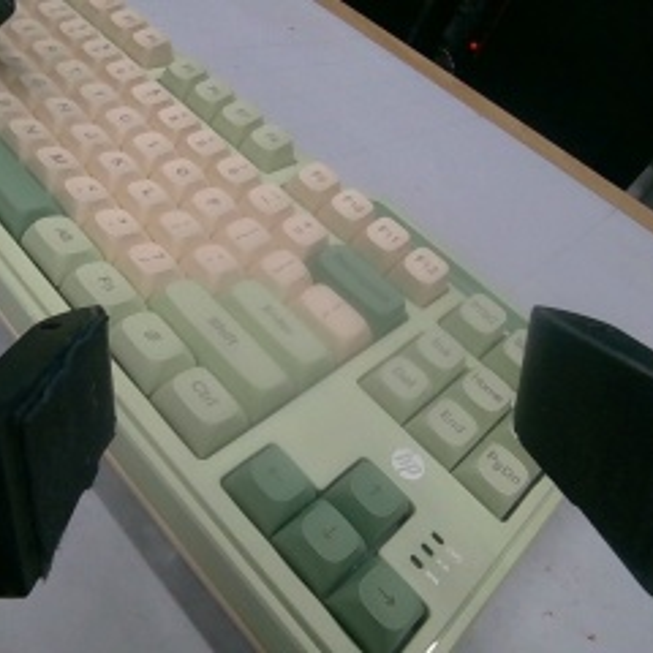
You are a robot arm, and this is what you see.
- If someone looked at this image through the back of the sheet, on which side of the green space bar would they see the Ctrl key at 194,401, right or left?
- left
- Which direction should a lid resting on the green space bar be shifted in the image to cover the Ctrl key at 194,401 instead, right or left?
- right
